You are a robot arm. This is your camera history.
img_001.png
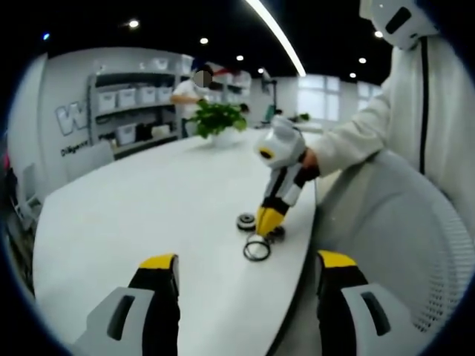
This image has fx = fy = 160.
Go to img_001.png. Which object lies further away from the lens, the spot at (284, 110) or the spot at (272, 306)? The spot at (284, 110).
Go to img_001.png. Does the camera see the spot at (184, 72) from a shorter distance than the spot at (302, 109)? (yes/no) Yes.
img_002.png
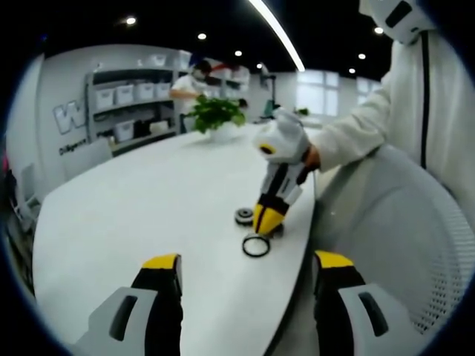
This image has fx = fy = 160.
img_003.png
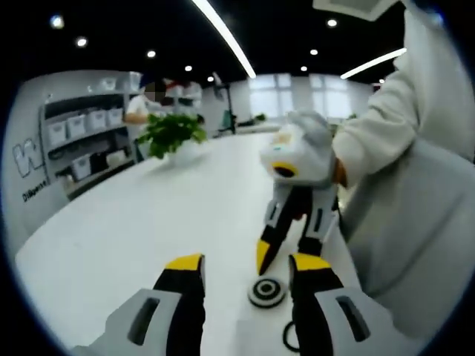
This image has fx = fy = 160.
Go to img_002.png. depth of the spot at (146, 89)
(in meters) About 1.64 m.
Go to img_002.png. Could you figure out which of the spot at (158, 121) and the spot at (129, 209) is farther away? The spot at (158, 121).
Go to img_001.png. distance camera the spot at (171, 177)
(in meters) About 0.55 m.
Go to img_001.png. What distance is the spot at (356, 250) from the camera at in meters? About 0.16 m.
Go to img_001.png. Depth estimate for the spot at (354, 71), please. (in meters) About 3.10 m.
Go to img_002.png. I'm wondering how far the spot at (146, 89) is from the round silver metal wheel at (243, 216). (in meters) About 2.36 m.
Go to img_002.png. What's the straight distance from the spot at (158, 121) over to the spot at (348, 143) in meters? About 3.18 m.
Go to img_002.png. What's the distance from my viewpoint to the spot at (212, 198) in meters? About 0.39 m.
